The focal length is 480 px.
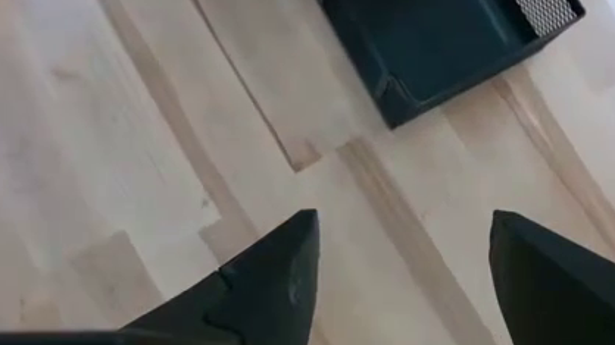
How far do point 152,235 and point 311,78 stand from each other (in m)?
0.115

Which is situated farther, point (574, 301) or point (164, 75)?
point (164, 75)

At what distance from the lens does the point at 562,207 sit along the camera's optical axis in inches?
9.96

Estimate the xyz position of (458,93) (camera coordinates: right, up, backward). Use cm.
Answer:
(8.3, 4.4, -25.3)

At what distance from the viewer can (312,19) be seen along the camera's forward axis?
0.268m

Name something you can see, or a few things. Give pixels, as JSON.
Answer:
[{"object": "black mesh organizer", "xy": [428, 0]}]

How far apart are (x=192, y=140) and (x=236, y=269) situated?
0.191 metres

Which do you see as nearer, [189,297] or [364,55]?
[189,297]

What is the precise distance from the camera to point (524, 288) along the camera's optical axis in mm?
84

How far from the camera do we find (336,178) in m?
0.256

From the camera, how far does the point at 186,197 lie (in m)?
0.255

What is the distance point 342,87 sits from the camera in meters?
0.263

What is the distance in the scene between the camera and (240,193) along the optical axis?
10.05 inches

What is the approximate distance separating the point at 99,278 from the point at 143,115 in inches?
3.31

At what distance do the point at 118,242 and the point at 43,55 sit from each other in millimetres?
107

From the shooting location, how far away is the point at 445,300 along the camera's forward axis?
0.809 feet

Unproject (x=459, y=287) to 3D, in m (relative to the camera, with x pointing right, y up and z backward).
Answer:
(0.081, -0.061, -0.248)
